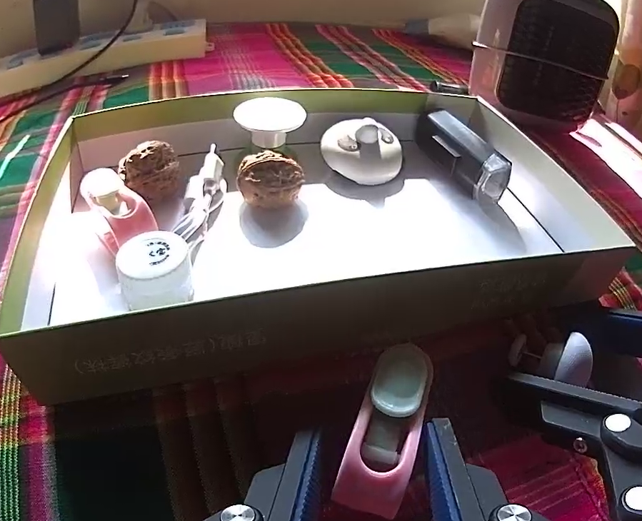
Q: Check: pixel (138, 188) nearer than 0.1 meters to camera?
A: no
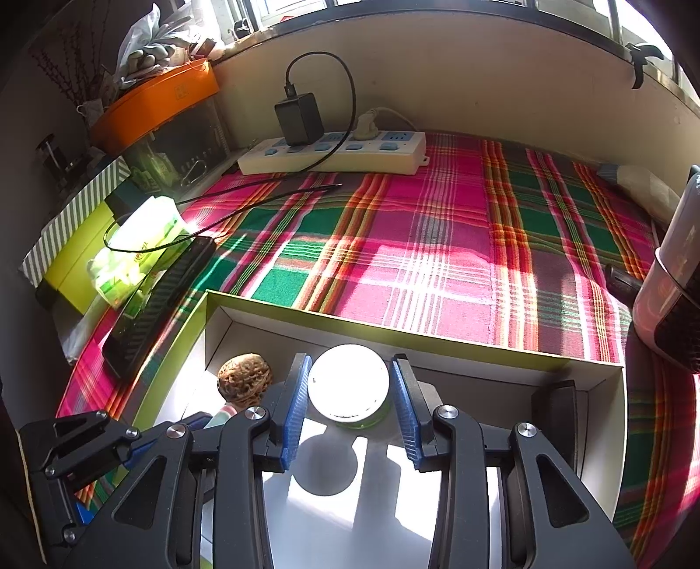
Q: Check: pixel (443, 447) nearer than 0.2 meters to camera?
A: yes
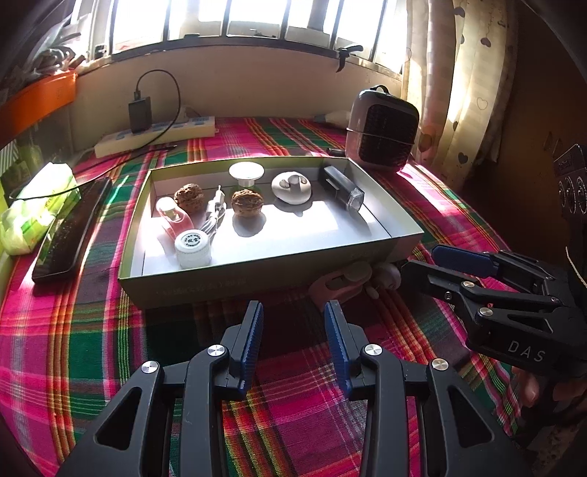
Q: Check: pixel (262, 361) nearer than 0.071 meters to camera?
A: no
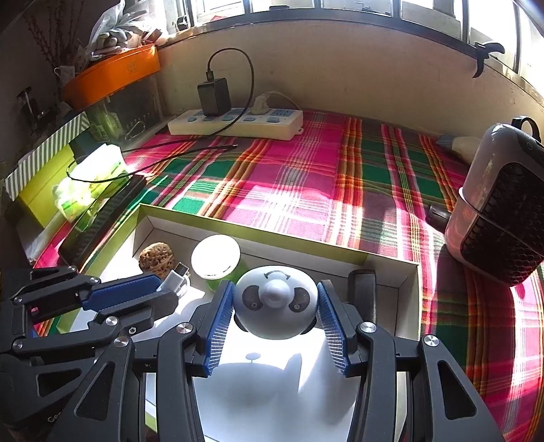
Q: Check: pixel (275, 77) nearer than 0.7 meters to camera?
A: yes
